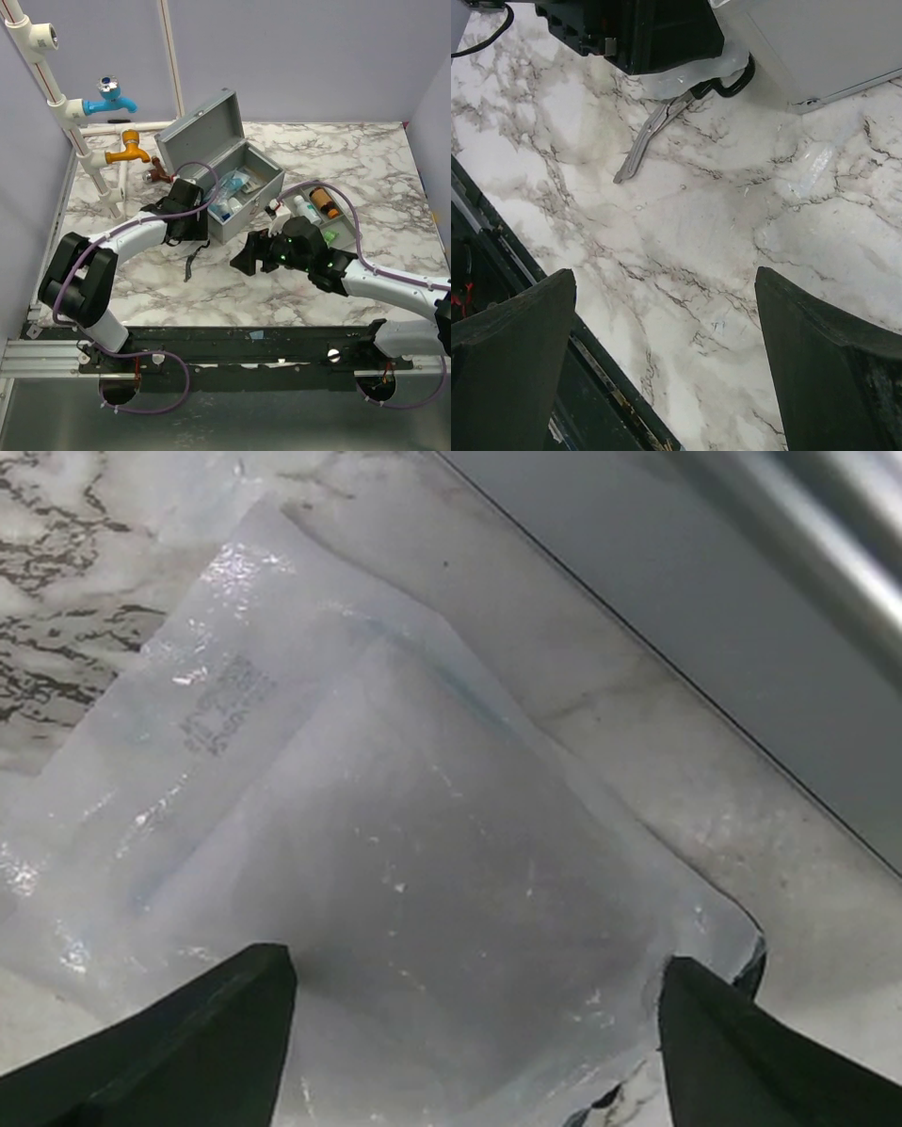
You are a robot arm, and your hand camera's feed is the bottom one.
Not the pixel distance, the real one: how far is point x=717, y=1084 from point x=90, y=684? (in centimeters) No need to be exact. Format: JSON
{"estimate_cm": 12}
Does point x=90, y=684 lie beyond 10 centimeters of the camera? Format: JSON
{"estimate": true}
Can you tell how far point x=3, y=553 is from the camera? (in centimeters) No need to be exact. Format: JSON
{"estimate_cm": 15}
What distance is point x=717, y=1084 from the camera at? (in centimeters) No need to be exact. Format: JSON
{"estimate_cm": 10}
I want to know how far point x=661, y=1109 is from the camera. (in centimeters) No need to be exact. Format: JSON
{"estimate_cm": 18}
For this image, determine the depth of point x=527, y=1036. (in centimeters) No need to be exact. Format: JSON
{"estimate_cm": 17}
